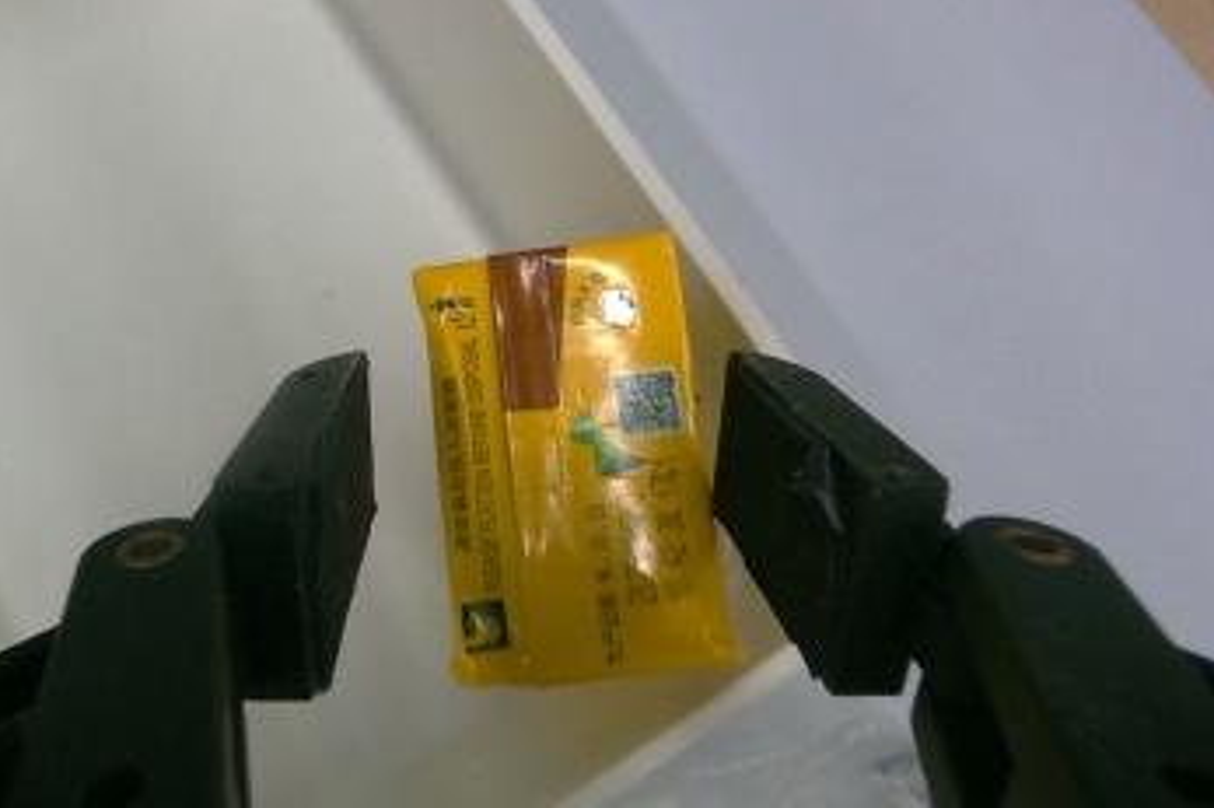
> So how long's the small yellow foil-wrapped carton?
6.5 cm
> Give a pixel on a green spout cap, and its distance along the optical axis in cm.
not visible
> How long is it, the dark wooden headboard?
not in frame
